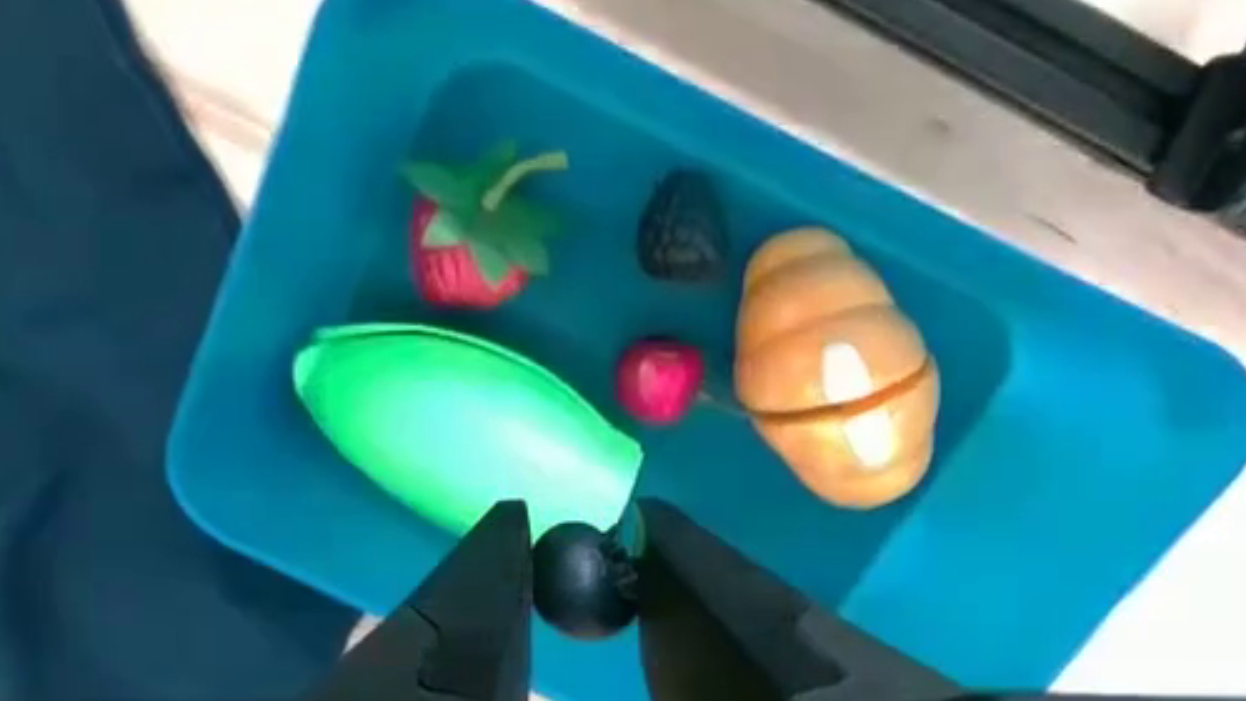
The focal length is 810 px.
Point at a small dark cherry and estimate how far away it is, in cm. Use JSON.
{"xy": [579, 579], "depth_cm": 9.8}
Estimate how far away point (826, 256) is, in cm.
18.8
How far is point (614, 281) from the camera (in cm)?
21.7
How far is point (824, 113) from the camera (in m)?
0.20
